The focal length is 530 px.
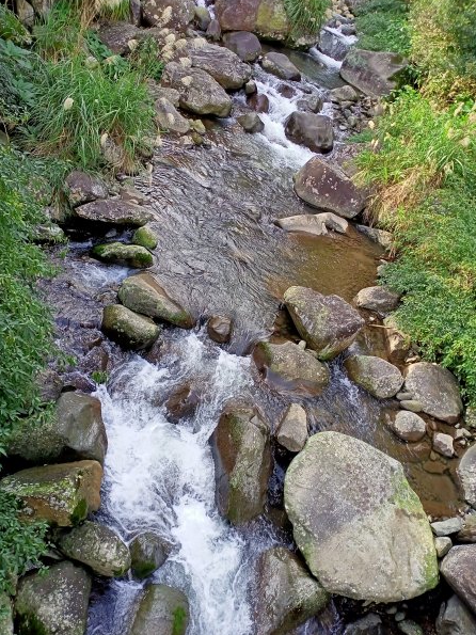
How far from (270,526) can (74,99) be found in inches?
207

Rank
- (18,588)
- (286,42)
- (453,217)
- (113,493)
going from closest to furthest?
(18,588)
(113,493)
(453,217)
(286,42)

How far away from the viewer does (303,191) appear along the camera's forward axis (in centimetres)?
808

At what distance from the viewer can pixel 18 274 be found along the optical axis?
3.56 metres

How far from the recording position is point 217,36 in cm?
1085

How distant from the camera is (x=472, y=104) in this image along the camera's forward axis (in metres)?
8.45

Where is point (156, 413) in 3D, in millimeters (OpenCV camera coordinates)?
(-723, 850, 4669)

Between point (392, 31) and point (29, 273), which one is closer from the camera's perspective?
point (29, 273)

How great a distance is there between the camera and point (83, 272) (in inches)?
218

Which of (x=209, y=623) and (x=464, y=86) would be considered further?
(x=464, y=86)

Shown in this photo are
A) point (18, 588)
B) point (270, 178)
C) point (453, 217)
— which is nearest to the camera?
point (18, 588)

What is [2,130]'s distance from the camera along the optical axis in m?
6.19

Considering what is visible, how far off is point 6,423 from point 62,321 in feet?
6.22

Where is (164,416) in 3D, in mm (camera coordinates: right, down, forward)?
(-648, 879, 4673)

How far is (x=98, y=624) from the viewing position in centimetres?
345

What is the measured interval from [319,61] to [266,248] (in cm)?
746

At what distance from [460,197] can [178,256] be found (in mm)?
3781

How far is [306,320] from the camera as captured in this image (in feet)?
18.7

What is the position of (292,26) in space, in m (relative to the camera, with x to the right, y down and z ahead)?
(1.23, -6.50, 11.77)

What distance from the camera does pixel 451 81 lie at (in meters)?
9.02

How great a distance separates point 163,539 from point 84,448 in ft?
2.95

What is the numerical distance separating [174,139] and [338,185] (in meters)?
2.61

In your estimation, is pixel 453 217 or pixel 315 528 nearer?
pixel 315 528
